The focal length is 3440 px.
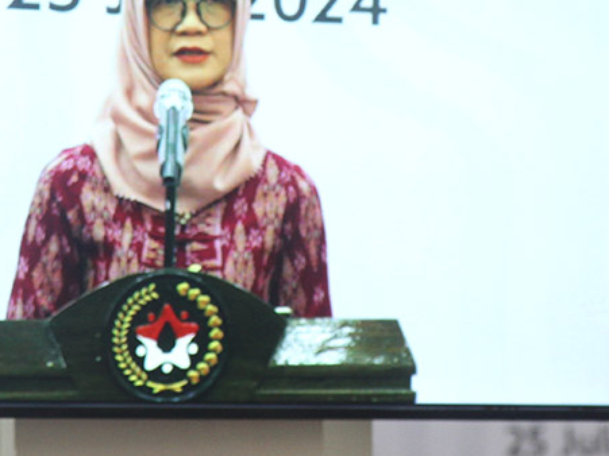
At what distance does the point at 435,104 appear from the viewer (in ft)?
13.1

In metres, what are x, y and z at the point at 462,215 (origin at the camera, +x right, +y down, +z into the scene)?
(0.18, -0.01, 4.00)

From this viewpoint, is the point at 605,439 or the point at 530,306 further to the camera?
the point at 605,439

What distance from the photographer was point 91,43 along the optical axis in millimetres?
3820

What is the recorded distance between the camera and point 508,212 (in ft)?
13.2

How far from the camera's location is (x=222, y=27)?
3.88 m

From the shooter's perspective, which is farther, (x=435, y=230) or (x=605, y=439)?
(x=605, y=439)

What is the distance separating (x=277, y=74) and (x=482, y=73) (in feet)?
0.86

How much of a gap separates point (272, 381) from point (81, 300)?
0.23 m

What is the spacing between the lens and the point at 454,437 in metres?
7.79

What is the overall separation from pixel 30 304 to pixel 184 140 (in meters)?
0.24

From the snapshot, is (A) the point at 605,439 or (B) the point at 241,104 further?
(A) the point at 605,439

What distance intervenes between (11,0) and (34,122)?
14 centimetres

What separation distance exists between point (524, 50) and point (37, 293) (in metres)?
0.68

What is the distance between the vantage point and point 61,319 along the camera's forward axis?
3647 millimetres

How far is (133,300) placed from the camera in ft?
12.0

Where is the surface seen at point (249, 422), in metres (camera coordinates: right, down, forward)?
(-0.06, 0.23, 4.04)

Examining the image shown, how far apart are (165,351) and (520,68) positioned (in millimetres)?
643

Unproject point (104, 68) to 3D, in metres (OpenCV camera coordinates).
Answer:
(-0.22, -0.18, 3.82)

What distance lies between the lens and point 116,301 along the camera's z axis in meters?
3.64

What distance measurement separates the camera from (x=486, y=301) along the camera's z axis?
3.98 m
